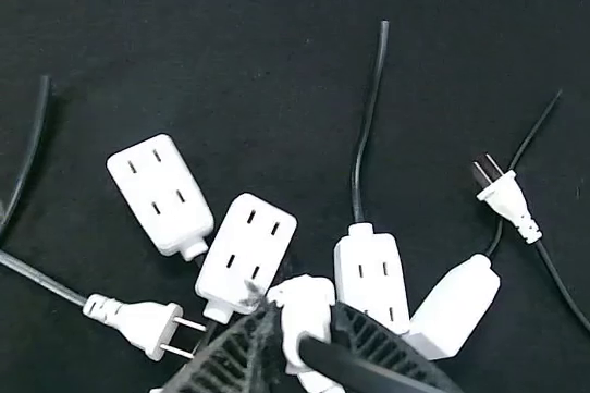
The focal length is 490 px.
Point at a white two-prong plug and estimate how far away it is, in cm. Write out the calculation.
Position in the image: (148, 323)
Opposite edges: (130, 342), (156, 302)
Size in the image = sqrt((156 - 130)^2 + (342 - 302)^2) = 48 px
Actual size ≈ 2.0 cm
Distance = focal length * actual size / size in the image = 490 * 2.0 / 48 = 20.4 cm
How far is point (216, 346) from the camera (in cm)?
11.2
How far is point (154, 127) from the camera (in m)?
0.249
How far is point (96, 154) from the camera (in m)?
0.240
